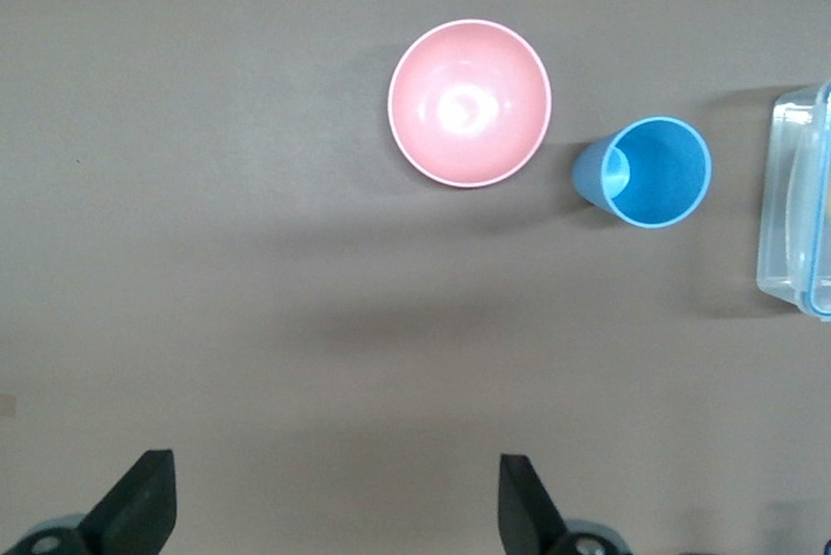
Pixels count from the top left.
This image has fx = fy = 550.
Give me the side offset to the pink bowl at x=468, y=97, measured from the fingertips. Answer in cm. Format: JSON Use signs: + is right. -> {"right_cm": 9}
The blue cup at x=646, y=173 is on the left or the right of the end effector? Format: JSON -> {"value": "right"}
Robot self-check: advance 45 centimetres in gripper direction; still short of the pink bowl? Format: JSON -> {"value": false}
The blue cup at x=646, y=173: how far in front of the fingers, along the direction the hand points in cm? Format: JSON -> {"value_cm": 33}
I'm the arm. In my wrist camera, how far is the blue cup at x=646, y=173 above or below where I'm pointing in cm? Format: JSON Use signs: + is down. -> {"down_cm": -10}
